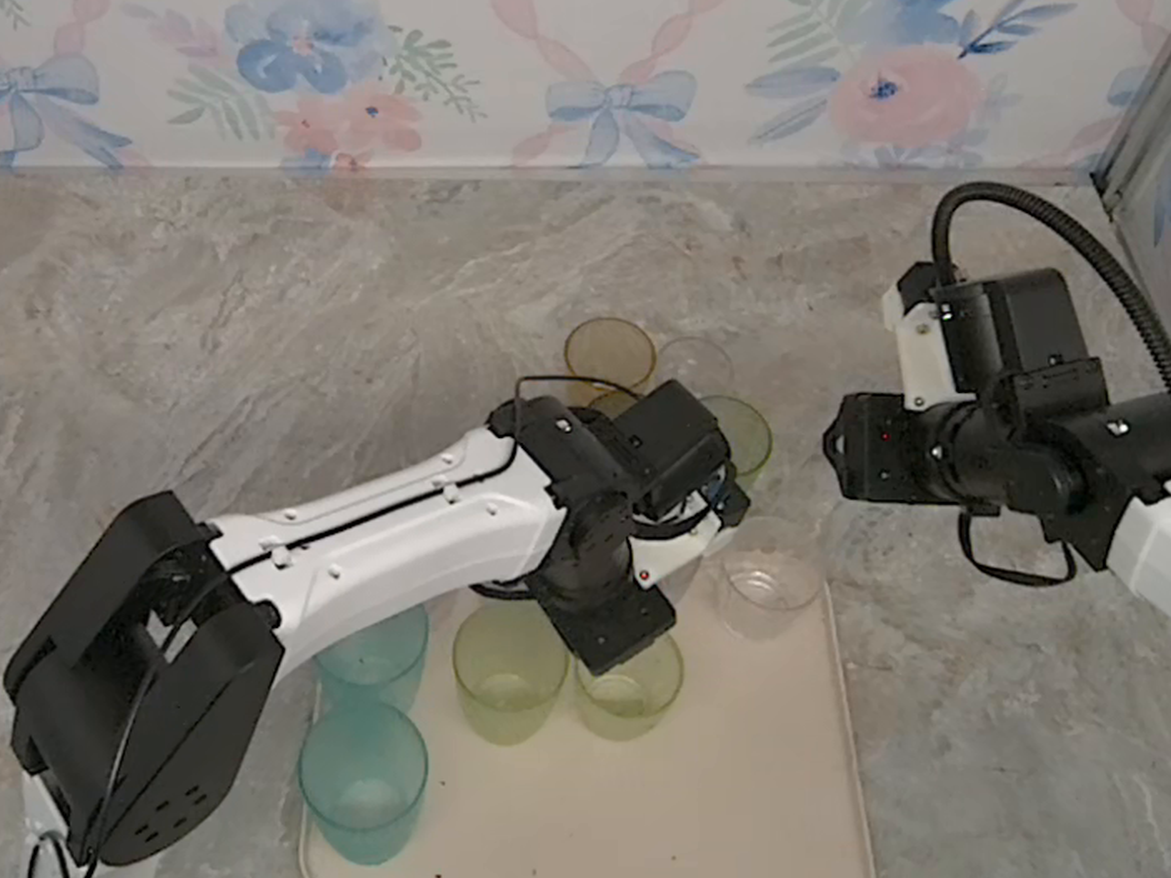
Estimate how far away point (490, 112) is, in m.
1.239
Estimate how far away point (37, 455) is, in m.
1.038
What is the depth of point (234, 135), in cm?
125.4
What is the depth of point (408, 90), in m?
1.215
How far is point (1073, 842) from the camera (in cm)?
84.6
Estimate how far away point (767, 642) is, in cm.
92.6
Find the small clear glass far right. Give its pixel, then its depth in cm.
(768, 568), 94.7 cm
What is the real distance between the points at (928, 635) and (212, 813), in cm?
62.2
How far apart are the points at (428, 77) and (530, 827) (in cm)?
67.8
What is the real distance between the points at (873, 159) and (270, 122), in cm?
61.9
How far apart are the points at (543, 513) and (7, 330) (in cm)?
69.5
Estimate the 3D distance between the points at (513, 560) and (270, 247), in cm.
65.5
